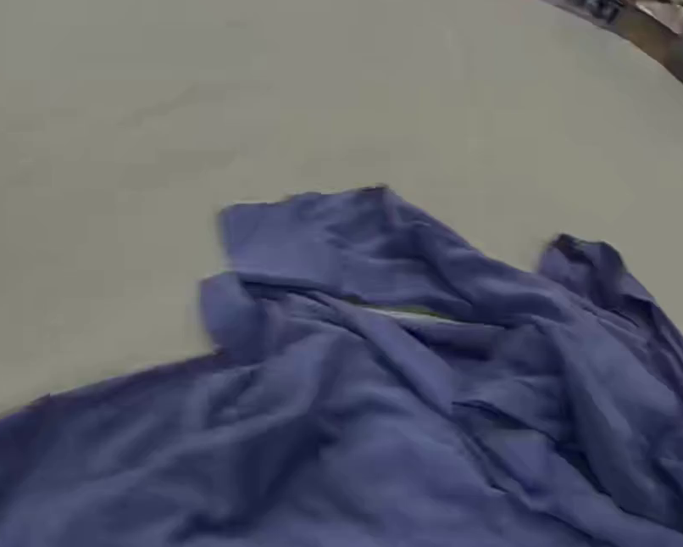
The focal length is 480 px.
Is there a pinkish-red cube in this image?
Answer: No
